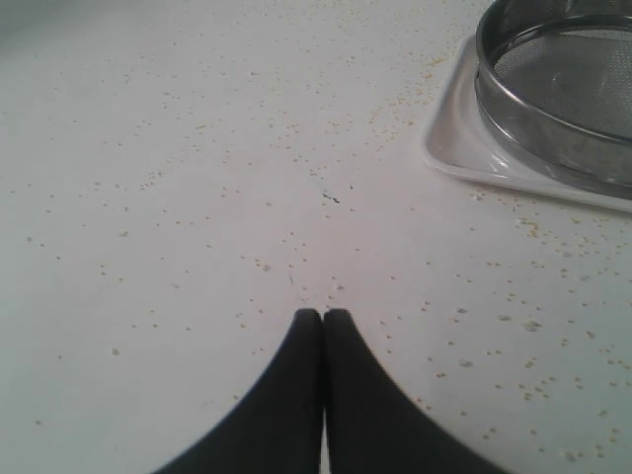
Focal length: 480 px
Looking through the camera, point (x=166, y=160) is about 37 cm away.
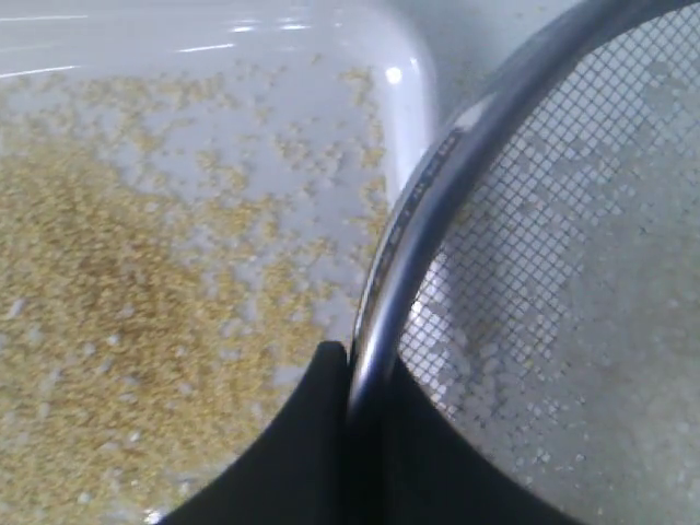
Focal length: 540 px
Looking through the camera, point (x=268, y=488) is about 7 cm away.
